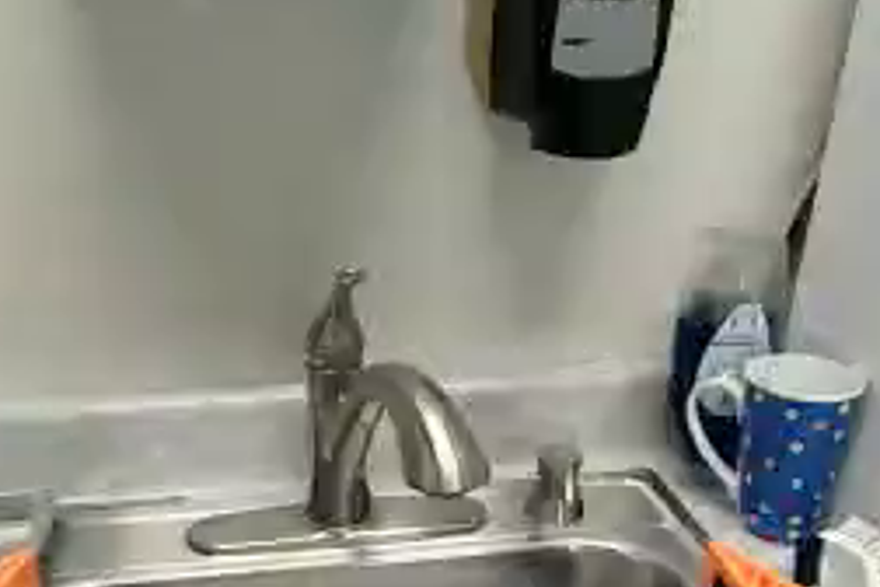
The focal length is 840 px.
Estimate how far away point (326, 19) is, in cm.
66.2
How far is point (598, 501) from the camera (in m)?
0.768
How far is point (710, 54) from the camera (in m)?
0.711
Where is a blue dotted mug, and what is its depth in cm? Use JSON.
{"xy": [794, 400], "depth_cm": 64.0}
